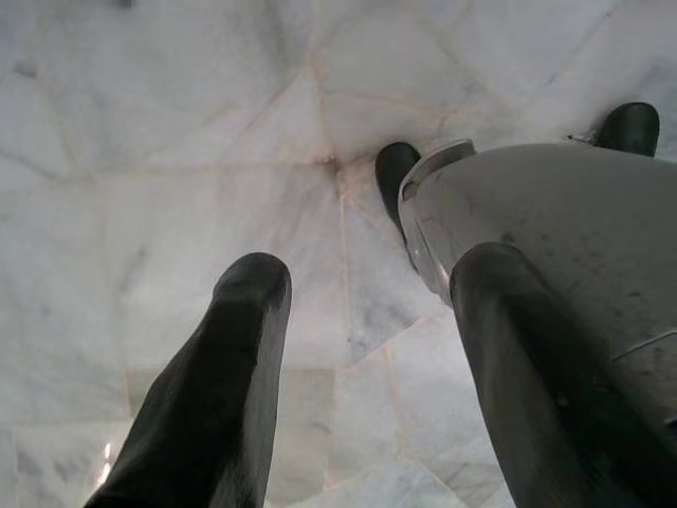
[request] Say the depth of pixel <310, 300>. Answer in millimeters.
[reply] 635 millimeters
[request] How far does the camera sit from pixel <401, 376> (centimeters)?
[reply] 65.3 centimeters
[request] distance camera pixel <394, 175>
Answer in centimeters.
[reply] 56.0 centimeters
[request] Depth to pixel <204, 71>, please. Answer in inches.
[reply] 22.5 inches
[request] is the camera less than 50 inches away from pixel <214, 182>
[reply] yes
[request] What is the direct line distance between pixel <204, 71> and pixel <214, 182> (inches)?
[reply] 5.9 inches
